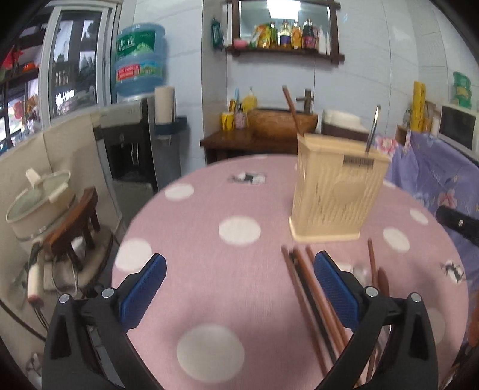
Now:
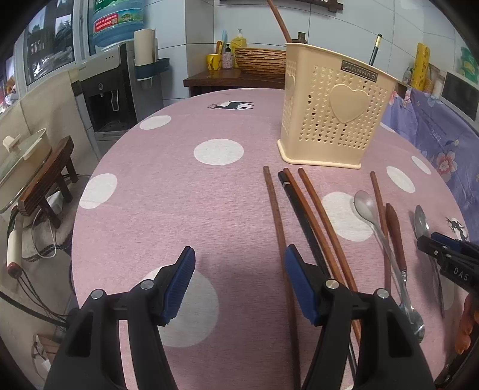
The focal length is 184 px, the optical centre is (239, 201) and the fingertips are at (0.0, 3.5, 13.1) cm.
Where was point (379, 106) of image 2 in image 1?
[374, 187]
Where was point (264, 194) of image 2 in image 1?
[278, 272]
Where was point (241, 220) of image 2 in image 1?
[260, 292]
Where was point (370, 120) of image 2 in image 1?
[367, 198]
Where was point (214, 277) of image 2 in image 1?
[241, 334]
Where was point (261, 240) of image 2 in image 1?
[276, 308]
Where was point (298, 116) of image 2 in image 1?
[306, 204]
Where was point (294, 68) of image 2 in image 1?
[304, 166]
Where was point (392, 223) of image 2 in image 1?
[383, 286]
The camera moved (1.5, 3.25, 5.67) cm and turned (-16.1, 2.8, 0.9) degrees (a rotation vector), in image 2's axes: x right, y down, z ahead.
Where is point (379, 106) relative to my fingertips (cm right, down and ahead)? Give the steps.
In image 1: (374, 187)
Lens distortion: too large to triangulate
Estimated depth: about 16.0 cm
Right of the camera: about 17.9 cm
Down from the camera: about -12.1 cm
Offset = (right, down, depth) - fingertips = (17.9, -12.1, 16.0) - (0.0, 3.5, 13.1) = (17.9, -15.6, 2.9) cm
Would the fingertips close on that exact spot? no
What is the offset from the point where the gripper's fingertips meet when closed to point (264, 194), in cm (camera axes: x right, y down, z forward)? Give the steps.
In image 1: (278, 272)
Lens distortion: too large to triangulate
Estimated depth: about 20.1 cm
Right of the camera = (x - centre x) * depth / focal length = (264 - 239) * 20.1 / 184 = 2.7 cm
Down from the camera = (y - centre y) * depth / focal length = (194 - 201) * 20.1 / 184 = -0.8 cm
Offset = (right, down, depth) - fingertips = (2.7, -0.8, 20.1) - (0.0, 3.5, 13.1) = (2.7, -4.3, 7.0) cm
Would the fingertips close on that exact spot? no
